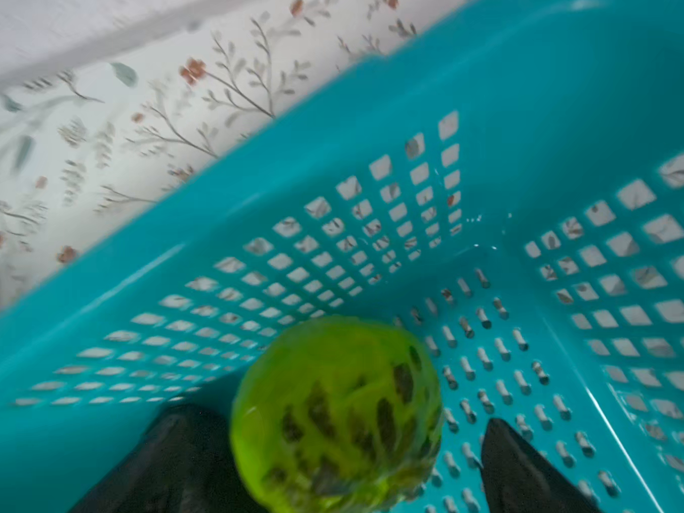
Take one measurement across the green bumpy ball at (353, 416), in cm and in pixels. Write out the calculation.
Actual span: about 7.3 cm
Opposite edges: (230, 439), (442, 401)
Span in the image = sqrt((442 - 230)^2 + (439 - 401)^2) = 215 px
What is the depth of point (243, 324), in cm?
13.7
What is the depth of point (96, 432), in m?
0.148
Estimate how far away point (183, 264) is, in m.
0.096
